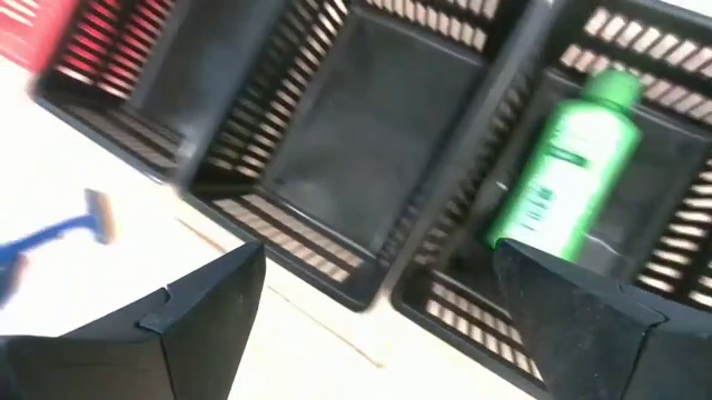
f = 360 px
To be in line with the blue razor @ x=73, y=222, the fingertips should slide 21.5 centimeters to the left.
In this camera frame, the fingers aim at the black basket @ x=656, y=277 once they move down.
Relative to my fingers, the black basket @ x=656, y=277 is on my right.
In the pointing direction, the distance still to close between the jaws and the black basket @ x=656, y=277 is 4.9 centimeters.
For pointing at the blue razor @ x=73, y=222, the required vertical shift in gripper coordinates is down.
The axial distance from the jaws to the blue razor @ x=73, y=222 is 14.2 centimeters.
